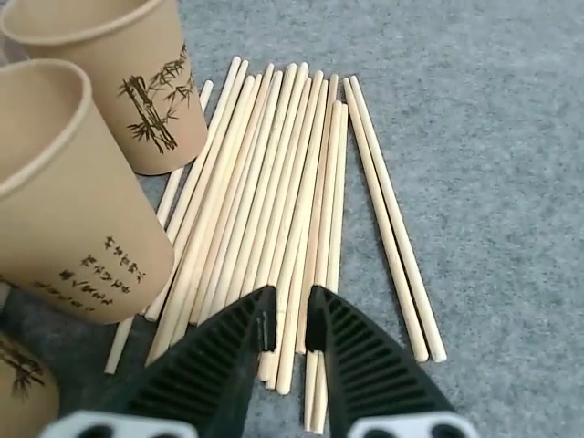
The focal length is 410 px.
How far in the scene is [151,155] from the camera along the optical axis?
21.7 cm

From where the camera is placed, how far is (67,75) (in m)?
0.143

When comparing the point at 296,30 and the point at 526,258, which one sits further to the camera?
the point at 296,30

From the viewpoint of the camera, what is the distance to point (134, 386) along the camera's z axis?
0.274ft

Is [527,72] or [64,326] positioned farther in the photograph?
[527,72]

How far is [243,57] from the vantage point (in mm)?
295

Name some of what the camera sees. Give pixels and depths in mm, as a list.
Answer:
- chopsticks (284, 200): 222 mm

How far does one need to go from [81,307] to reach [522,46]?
0.337m

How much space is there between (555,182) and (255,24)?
0.775ft

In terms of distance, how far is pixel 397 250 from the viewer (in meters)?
0.208

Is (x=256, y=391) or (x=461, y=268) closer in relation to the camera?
(x=256, y=391)

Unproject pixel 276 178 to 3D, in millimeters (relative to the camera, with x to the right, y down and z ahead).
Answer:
(-15, -23, 230)

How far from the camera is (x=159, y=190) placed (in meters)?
0.227

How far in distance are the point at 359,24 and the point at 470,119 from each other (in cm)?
12.3

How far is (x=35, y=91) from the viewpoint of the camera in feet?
0.498

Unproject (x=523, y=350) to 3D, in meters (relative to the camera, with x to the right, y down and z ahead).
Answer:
(0.096, 0.057, 0.181)

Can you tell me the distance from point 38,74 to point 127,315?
0.325 feet

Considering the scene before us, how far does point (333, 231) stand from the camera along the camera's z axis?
0.211 meters
